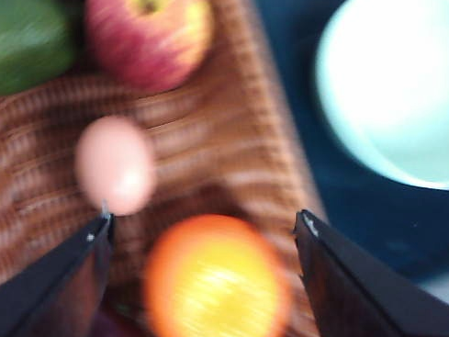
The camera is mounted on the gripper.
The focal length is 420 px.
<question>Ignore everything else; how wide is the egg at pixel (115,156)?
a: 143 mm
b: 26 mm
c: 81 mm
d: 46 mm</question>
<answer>d: 46 mm</answer>
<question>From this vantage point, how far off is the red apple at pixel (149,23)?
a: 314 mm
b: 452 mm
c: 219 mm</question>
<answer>c: 219 mm</answer>
